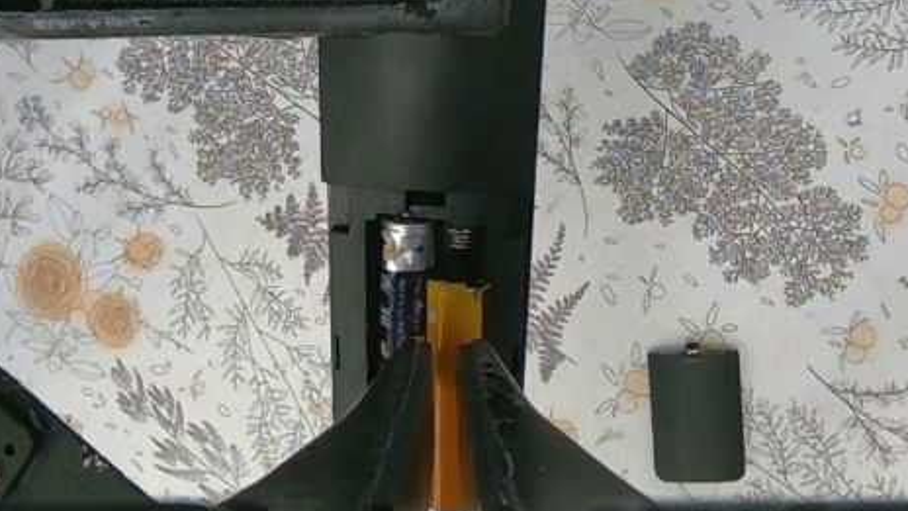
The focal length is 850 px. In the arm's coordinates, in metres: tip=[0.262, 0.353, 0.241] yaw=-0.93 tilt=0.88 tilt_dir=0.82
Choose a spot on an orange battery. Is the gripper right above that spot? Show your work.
Orange battery: at (454, 298)
Where the gripper would land: (444, 358)
Error right in the picture ≈ 0.002 m
Error up in the picture ≈ 0.011 m
Picture right, in the arm's axes = (cos(yaw), sin(yaw)) = (cos(-0.93), sin(-0.93)) = (0.598, -0.802)
Picture up, in the arm's axes = (-sin(yaw), cos(yaw)) = (0.802, 0.598)
Move = error right × picture right + error up × picture up = 0.002 × (0.598, -0.802) + 0.011 × (0.802, 0.598) = (0.010, 0.005) m
New position = tip + move = (0.262, 0.353) + (0.010, 0.005) = (0.272, 0.358) m
Length of the move = √(0.010² + 0.005²) = 0.011 m
Lined up (within 0.02 m)? 0.011 < 0.02, so yes
